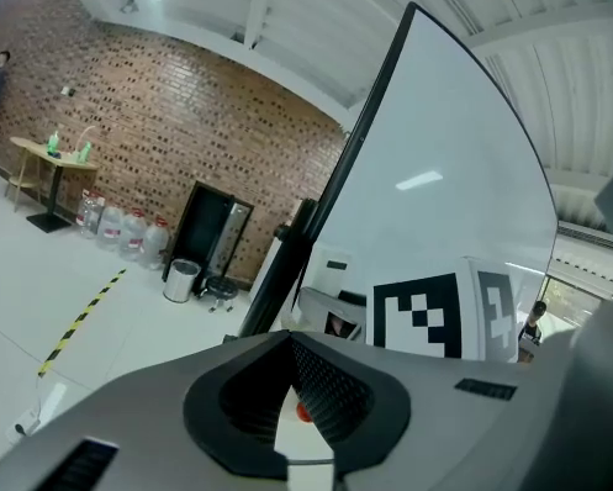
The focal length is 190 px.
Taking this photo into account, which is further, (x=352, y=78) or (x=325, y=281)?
(x=352, y=78)

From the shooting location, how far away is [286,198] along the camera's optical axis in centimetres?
220.4

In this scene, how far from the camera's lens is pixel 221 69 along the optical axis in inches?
57.31

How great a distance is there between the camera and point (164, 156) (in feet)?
5.07

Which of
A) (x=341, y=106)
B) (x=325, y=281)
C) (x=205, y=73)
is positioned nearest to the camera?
(x=325, y=281)

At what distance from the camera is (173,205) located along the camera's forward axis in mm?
1734

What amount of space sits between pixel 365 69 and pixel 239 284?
2.97 meters

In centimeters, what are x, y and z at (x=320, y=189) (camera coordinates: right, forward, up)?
(17.9, 233.2, 72.1)

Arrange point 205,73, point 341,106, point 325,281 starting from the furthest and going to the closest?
point 341,106 → point 205,73 → point 325,281

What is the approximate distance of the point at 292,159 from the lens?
209.3 cm

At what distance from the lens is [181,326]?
1.26 m

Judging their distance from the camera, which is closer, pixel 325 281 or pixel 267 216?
pixel 325 281

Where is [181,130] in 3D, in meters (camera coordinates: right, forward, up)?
(-1.319, 1.532, 1.226)

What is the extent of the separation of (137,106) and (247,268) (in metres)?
2.32

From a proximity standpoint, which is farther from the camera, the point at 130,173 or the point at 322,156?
the point at 322,156

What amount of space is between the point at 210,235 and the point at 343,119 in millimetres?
2207

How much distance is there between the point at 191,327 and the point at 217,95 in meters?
2.34

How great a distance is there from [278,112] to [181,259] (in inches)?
75.87

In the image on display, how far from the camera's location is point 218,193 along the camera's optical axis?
63.19 inches

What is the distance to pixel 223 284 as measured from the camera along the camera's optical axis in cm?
171.4

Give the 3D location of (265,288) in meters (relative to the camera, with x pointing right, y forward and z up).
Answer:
(-0.058, 0.260, -0.061)

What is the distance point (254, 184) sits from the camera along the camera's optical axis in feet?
6.62

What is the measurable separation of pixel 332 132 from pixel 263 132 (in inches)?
35.42
